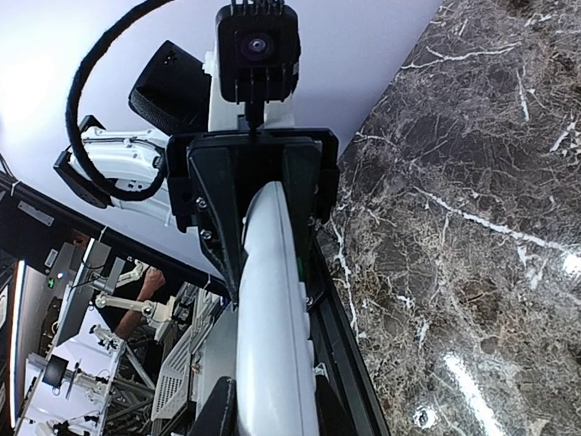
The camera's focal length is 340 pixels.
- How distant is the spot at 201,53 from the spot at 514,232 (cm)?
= 59
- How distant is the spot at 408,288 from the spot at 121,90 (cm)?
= 62
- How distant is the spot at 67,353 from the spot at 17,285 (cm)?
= 196
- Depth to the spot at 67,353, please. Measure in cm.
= 296
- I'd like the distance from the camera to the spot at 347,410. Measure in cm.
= 34
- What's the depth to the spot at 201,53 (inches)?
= 23
